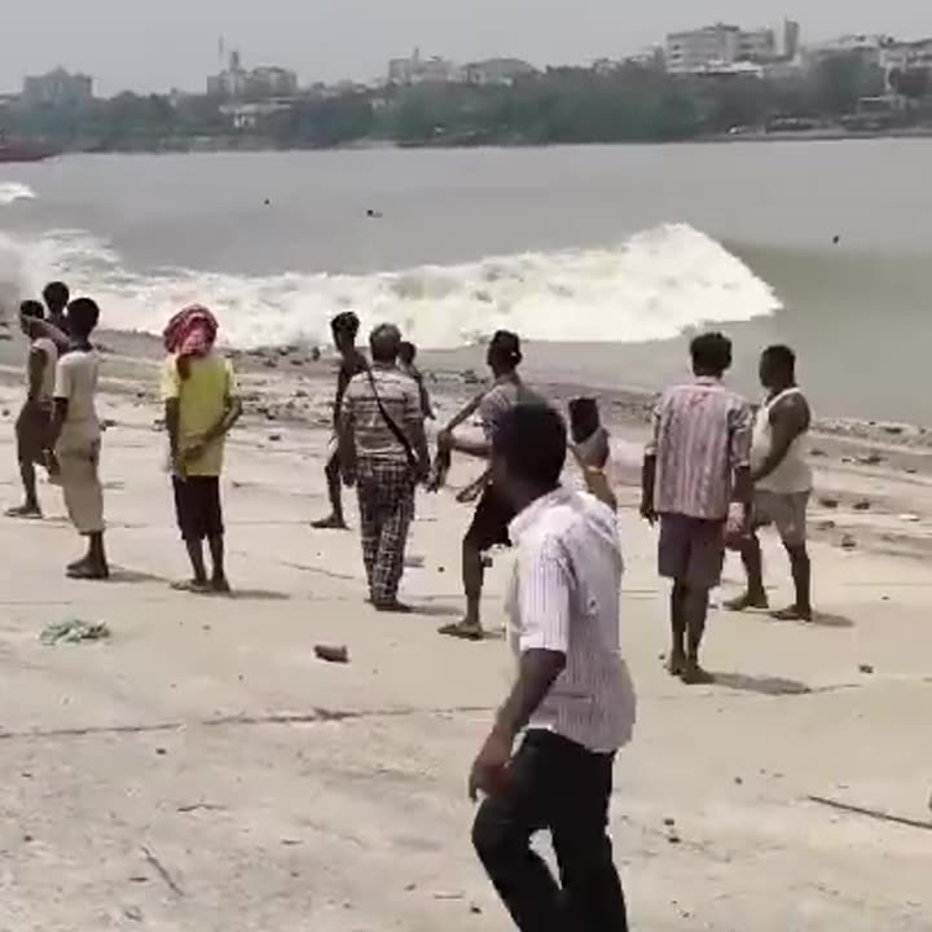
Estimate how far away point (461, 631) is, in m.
10.81
